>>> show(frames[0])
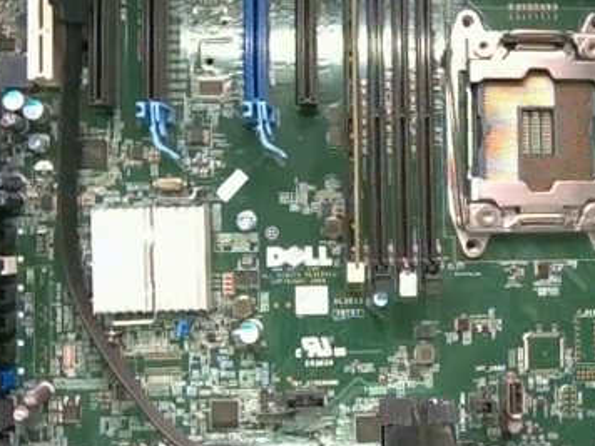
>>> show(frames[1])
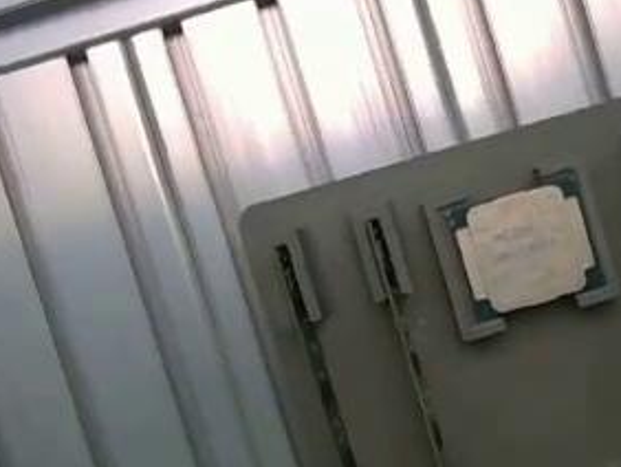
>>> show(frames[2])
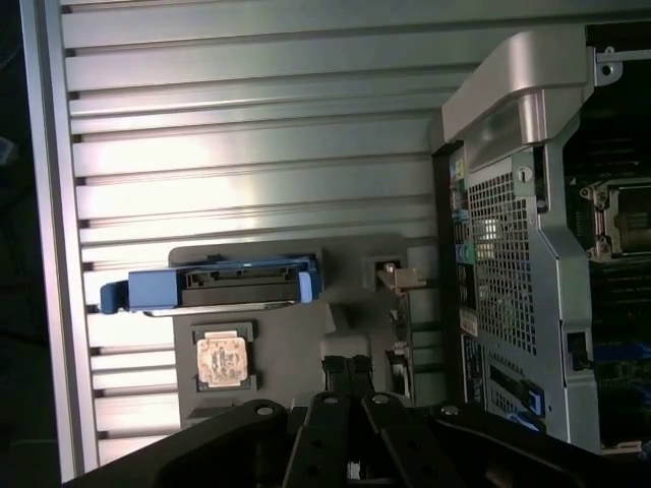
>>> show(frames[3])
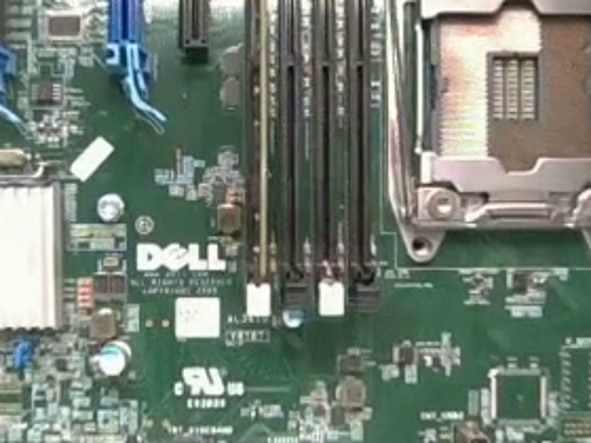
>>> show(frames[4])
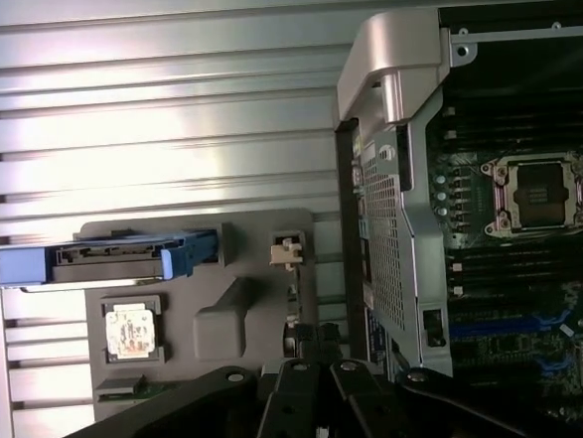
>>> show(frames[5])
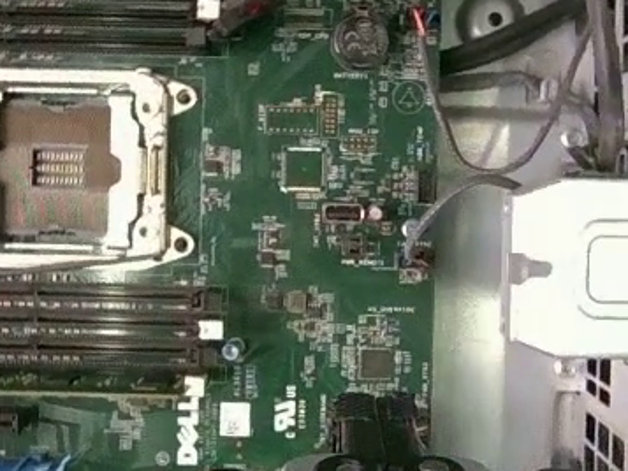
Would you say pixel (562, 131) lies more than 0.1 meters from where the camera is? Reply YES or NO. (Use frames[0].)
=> YES.
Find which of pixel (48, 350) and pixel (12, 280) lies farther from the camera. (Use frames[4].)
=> pixel (48, 350)
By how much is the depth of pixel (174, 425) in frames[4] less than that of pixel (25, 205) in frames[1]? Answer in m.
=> 0.284
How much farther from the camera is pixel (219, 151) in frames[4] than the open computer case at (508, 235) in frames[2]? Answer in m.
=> 0.112
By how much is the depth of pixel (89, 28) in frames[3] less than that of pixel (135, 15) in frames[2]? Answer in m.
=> 0.120
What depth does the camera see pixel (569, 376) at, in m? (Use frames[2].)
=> 0.206
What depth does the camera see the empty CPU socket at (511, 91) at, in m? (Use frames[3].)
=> 0.254
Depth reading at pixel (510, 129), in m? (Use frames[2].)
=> 0.235
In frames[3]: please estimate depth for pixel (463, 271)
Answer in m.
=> 0.254
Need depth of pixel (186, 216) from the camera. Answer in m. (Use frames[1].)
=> 0.360
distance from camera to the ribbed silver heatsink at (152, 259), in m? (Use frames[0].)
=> 0.267
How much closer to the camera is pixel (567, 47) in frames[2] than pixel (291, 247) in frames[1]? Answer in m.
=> 0.124
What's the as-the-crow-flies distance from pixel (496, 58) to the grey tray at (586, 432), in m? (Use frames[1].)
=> 0.157
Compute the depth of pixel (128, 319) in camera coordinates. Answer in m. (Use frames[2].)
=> 0.370
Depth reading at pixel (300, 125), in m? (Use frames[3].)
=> 0.248
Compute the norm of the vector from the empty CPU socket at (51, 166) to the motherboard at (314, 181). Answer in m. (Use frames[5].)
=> 0.100
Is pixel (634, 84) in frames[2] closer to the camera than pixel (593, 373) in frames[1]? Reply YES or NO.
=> YES.
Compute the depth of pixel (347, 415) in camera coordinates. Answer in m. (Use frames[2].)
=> 0.098
